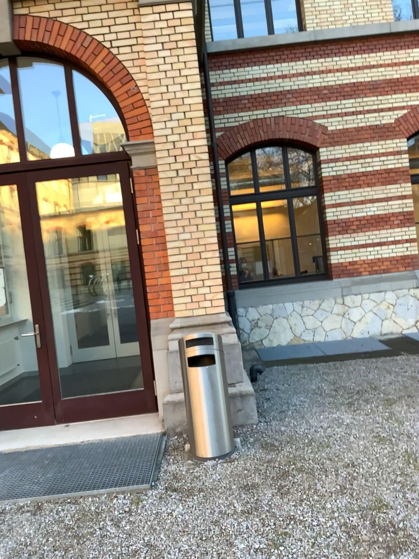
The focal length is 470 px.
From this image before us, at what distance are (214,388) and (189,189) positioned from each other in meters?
1.95

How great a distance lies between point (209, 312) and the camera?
15.3 feet

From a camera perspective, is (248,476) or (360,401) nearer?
(248,476)

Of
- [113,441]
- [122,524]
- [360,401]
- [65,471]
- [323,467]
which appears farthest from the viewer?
[360,401]

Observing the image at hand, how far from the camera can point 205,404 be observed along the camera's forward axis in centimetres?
383

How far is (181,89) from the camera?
4.60 meters

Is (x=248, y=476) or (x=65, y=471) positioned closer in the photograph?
(x=248, y=476)

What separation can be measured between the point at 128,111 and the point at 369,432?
12.5 ft

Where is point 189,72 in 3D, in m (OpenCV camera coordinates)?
(-0.18, -1.98, 4.59)

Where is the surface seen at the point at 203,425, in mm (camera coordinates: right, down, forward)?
(-45, 1242, 3803)

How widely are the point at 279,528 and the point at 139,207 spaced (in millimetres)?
3243

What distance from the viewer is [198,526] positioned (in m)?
2.87

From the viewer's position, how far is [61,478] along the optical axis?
12.0 feet

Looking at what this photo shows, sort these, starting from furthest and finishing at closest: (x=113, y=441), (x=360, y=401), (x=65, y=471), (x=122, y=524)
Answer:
(x=360, y=401) → (x=113, y=441) → (x=65, y=471) → (x=122, y=524)

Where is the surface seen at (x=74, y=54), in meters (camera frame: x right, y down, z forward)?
(-1.35, -2.20, 4.70)

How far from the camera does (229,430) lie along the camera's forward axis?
4012 mm

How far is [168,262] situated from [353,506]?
2733mm

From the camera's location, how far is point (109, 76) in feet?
15.7

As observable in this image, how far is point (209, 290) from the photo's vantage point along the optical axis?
184 inches

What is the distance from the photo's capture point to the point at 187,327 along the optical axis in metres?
4.62

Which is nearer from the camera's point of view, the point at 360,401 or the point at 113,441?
the point at 113,441

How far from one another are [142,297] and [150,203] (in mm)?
986

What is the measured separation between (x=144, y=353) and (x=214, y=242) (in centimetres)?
142
